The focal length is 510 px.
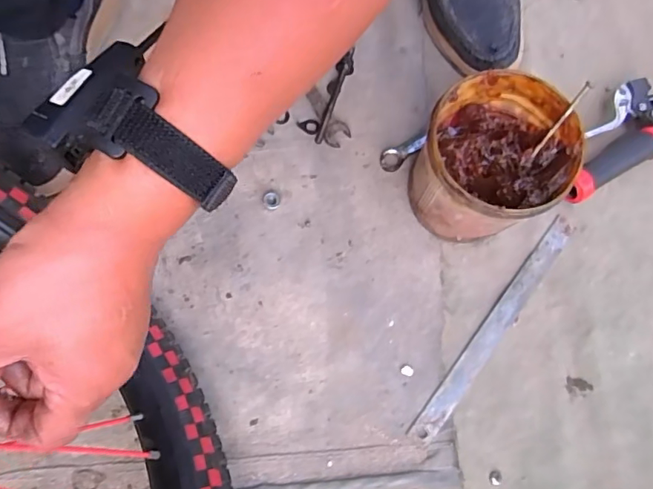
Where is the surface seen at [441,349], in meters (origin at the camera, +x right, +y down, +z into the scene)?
(0.109, 0.100, 0.483)

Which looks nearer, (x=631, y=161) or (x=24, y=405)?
(x=24, y=405)

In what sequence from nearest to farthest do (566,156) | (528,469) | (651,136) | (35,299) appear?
1. (35,299)
2. (566,156)
3. (528,469)
4. (651,136)

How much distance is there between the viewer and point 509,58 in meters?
0.547

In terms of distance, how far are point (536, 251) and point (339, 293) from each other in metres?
0.204

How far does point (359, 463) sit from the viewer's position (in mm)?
451

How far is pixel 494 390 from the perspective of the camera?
0.474m

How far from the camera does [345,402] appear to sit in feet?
1.530

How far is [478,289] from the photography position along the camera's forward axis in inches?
19.81

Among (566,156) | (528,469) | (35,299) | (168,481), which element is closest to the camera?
(35,299)

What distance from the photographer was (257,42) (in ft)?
0.705

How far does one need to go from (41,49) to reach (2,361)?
34.8 centimetres

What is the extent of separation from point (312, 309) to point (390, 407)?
11.6cm

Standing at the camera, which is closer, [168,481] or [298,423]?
[168,481]

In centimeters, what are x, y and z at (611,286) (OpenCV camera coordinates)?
(28.2, 4.1, 50.3)

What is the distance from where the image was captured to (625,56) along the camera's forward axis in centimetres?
59.5

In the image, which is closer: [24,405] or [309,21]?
[309,21]

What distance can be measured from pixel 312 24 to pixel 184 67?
58 mm

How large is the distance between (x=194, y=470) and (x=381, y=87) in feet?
1.365

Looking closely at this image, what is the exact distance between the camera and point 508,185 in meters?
0.423

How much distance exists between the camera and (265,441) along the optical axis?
45.1 centimetres

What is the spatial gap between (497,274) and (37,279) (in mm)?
418

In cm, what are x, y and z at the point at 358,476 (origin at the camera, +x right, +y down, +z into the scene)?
(2.9, 20.6, 44.6)
